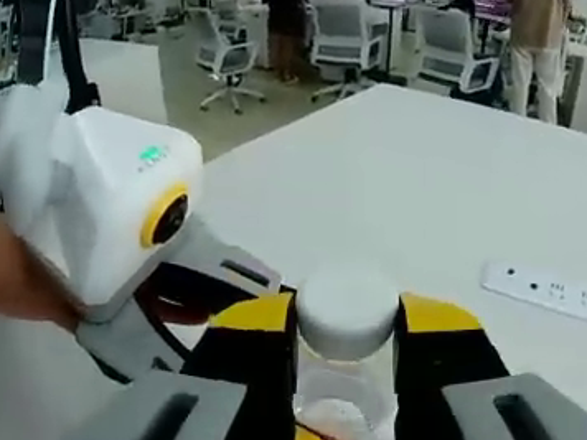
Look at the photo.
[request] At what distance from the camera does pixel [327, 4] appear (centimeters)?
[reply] 234.6 centimeters, roughly.
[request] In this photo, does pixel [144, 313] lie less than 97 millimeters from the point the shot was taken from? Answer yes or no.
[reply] No.
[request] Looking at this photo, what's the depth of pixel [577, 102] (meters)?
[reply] 1.995 meters from the camera.
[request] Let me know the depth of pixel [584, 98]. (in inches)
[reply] Approximately 76.4 inches.
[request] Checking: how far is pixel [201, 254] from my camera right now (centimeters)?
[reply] About 17.3 centimeters.
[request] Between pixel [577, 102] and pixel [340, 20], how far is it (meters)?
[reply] About 2.112 meters.
